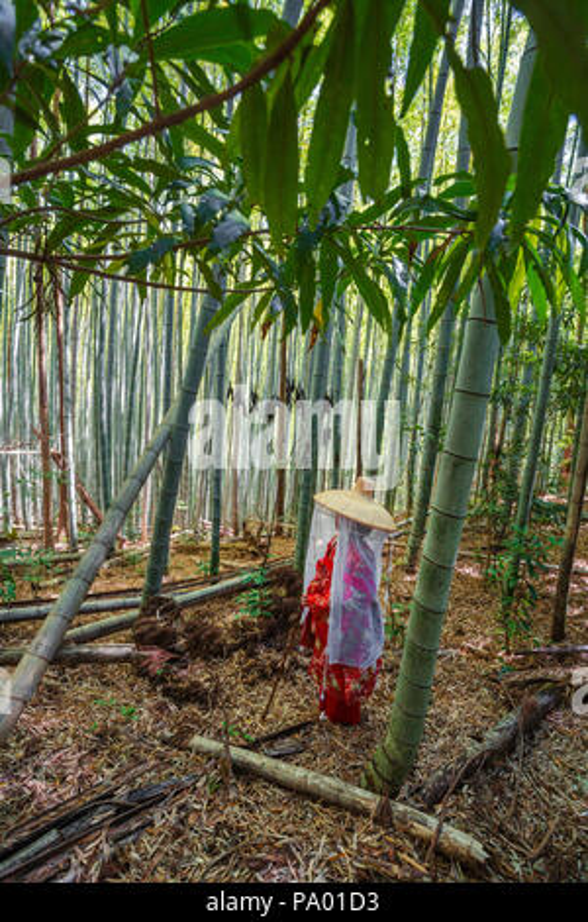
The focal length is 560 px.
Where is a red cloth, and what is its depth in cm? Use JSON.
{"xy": [316, 640], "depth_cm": 289.2}
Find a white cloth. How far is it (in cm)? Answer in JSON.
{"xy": [355, 597], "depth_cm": 261.6}
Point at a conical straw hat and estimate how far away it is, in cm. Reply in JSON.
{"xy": [357, 505], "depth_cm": 260.8}
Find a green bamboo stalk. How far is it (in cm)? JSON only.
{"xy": [179, 452], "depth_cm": 323.7}
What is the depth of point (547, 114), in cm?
95.9
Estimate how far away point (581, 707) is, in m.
2.906
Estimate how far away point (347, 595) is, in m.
2.608
